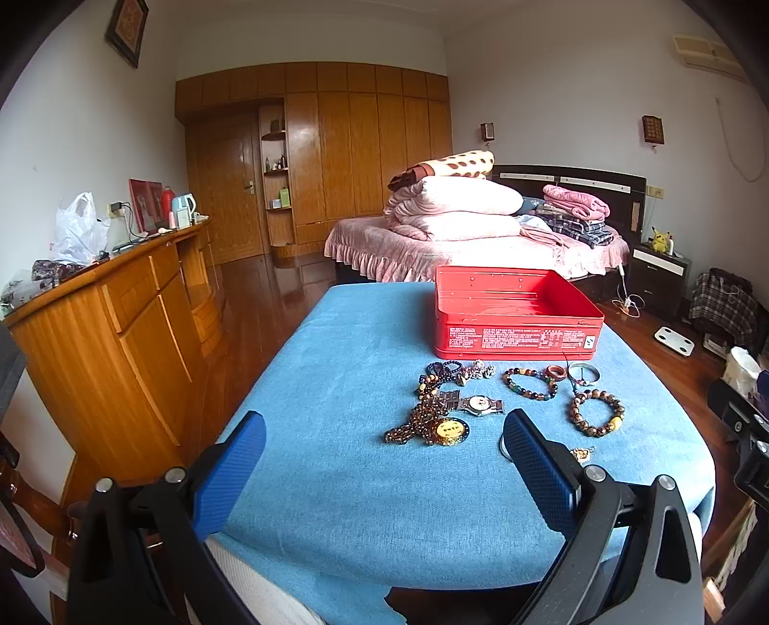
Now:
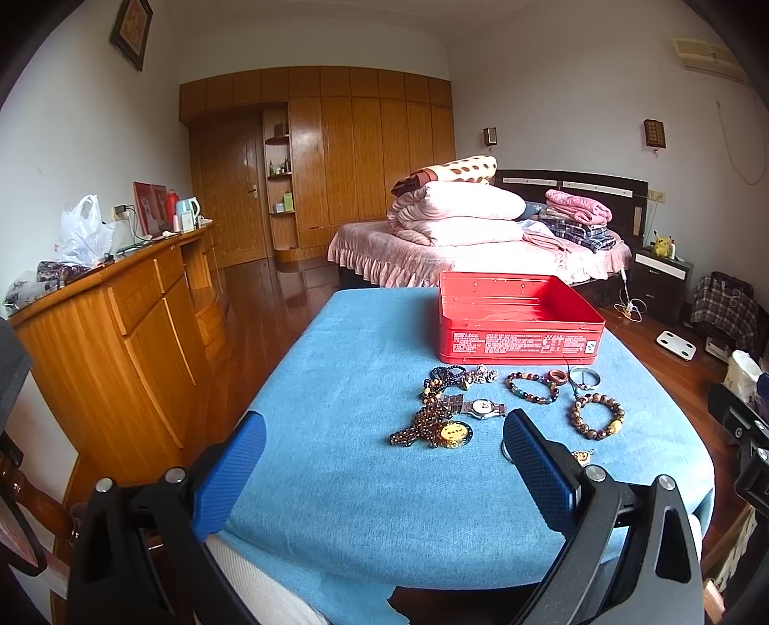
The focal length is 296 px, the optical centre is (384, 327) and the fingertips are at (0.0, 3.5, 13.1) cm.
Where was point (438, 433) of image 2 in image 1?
[434, 430]
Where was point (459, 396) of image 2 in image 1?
[455, 392]
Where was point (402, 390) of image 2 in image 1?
[397, 386]
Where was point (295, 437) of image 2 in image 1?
[288, 434]
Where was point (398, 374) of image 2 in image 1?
[393, 370]
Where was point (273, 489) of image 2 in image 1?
[265, 487]
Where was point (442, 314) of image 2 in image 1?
[438, 309]
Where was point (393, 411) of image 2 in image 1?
[388, 407]
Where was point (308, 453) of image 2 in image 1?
[301, 450]
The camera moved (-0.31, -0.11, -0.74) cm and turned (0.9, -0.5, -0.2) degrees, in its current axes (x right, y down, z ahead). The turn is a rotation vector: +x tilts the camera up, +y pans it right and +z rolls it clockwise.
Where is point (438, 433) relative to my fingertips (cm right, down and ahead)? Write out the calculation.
Match in image 1: (434, 430)
Lens distortion: small
Corrected for the turn = (434, 430) rotated by (-0.9, 0.5, 0.2) degrees = (437, 436)
Disparity in y = 436 - 433 = 3 px, too small to triangulate
Estimated depth ≈ 27.5 cm
Right of the camera ≈ 5.3 cm
Down from the camera ≈ 10.4 cm
From the fingertips = (right, down, depth) - fingertips = (5.3, 10.4, 27.5) - (0.0, 3.5, 13.1) = (5.3, 6.9, 14.4) cm
If I closed now, would that point be between the fingertips? no
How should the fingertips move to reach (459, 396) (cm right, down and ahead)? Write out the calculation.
Match in image 1: (455, 392)
Lens distortion: small
Corrected for the turn = (455, 392) rotated by (-0.9, 0.5, 0.2) degrees = (458, 397)
Disparity in x = 458 - 459 = -1 px, too small to triangulate
Estimated depth ≈ 31.1 cm
Right of the camera ≈ 8.2 cm
Down from the camera ≈ 7.6 cm
From the fingertips = (right, down, depth) - fingertips = (8.2, 7.6, 31.1) - (0.0, 3.5, 13.1) = (8.2, 4.1, 18.0) cm
If I closed now, would that point be between the fingertips? no
